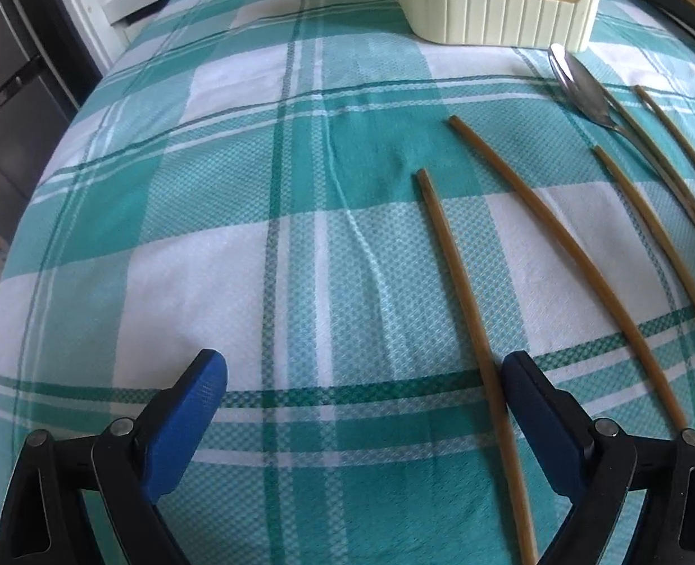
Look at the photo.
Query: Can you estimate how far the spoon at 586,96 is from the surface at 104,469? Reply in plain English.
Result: From the surface at 104,469 to the spoon at 586,96 it is 27.6 cm.
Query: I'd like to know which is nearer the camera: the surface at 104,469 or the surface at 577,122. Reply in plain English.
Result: In the comparison between the surface at 104,469 and the surface at 577,122, the closer to the camera is the surface at 104,469.
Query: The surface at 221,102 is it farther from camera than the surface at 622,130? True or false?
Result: true
